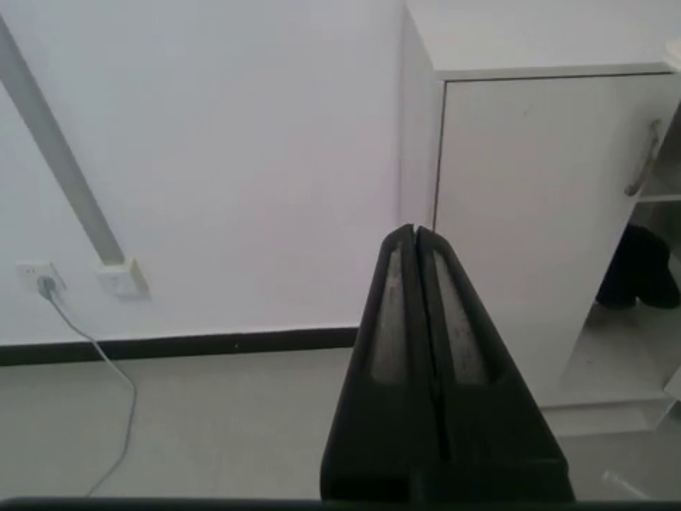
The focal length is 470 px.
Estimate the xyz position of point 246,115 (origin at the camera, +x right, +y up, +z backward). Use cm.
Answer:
(-13.7, 20.5, -69.9)

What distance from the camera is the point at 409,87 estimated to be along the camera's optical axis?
56.3cm

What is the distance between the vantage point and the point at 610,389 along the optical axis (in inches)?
31.31

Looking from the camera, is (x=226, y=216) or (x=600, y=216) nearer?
(x=600, y=216)

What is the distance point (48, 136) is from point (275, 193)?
0.332 metres

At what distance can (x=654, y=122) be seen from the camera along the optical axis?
422 millimetres

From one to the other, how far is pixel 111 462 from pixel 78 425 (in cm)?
12.2

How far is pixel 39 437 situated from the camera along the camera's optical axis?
96.5 centimetres

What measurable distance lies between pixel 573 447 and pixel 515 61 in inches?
30.13

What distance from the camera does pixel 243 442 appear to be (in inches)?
36.20

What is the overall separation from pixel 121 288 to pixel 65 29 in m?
0.453

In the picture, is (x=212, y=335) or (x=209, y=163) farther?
(x=212, y=335)

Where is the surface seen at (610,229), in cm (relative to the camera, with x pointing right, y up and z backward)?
(31.1, 3.0, -51.3)

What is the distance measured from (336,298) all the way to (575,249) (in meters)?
0.523

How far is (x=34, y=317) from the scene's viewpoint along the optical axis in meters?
0.991

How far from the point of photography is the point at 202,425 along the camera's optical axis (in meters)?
0.952

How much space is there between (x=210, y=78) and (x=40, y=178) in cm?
33.4

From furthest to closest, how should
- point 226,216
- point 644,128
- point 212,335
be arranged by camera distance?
point 212,335 → point 226,216 → point 644,128

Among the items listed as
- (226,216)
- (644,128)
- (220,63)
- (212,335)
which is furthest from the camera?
(212,335)

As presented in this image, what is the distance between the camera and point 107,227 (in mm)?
831

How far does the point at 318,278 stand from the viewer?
0.920 metres

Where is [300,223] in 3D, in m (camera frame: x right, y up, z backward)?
(-0.070, 0.056, -0.829)

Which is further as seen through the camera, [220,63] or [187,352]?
[187,352]
